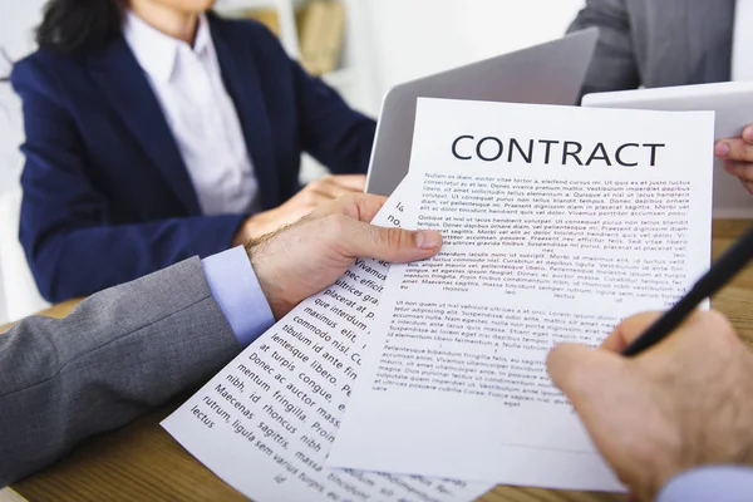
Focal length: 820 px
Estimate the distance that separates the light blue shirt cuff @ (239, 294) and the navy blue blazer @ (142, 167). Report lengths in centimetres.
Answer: ~57.6 centimetres
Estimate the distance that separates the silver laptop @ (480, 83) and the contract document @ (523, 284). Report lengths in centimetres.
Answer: ~29.2 centimetres
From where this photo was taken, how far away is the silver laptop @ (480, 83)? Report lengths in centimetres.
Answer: ~80.6 centimetres
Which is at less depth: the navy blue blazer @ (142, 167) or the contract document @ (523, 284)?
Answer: the contract document
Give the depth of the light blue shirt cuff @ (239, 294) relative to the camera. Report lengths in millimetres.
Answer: ~642 millimetres
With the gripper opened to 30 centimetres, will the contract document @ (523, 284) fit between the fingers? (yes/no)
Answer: yes
